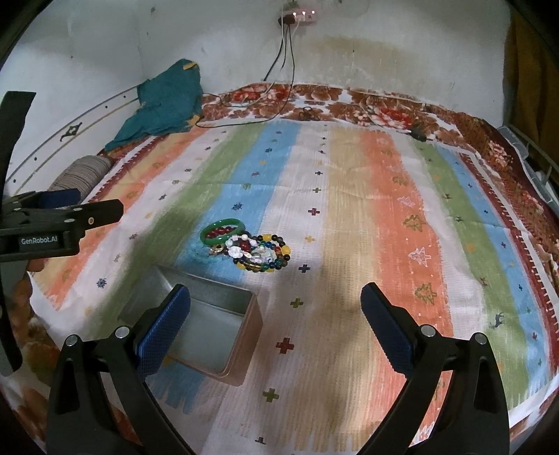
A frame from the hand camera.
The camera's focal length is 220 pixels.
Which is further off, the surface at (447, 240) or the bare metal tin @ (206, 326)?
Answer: That would be the surface at (447, 240).
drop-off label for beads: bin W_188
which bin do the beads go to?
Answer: bin W_188
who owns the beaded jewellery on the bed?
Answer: Can't tell who owns it from the photo.
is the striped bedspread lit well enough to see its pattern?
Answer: yes, well lit
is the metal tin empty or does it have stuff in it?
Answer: empty
